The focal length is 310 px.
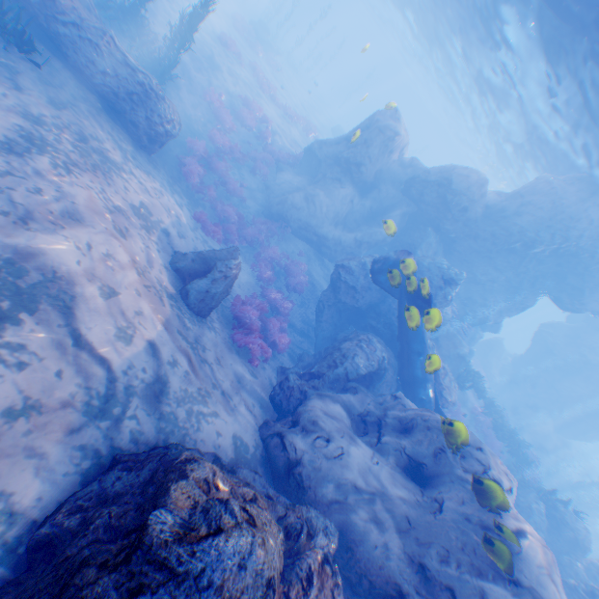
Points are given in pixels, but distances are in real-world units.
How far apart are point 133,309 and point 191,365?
1.73 m

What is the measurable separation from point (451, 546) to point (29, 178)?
10.9 metres

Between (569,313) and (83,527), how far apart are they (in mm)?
41747

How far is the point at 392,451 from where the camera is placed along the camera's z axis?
789 cm

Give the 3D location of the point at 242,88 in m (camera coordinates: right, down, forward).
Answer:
(-4.06, -15.10, 22.01)

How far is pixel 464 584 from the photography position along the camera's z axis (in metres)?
5.40

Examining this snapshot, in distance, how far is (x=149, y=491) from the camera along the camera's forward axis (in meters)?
3.90

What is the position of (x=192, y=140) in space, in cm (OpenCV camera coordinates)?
(-539, -802, 1552)

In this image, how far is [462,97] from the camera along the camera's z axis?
3151 centimetres

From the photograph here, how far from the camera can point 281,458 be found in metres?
7.35

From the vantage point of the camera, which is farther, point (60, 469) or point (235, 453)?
point (235, 453)

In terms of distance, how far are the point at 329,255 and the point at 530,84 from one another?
1410 centimetres

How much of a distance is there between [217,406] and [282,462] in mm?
2086

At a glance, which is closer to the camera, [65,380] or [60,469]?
[60,469]

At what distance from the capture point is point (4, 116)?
7072mm

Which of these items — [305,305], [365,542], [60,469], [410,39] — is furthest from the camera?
[410,39]

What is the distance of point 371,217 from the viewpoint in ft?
65.0

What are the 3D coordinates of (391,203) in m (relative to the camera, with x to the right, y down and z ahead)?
(5.78, -6.09, 19.46)

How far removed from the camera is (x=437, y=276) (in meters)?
15.4

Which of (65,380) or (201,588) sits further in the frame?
(65,380)

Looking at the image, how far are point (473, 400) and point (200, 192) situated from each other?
1942 centimetres

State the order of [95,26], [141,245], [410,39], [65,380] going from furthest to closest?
[410,39]
[95,26]
[141,245]
[65,380]

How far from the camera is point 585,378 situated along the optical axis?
2725 cm
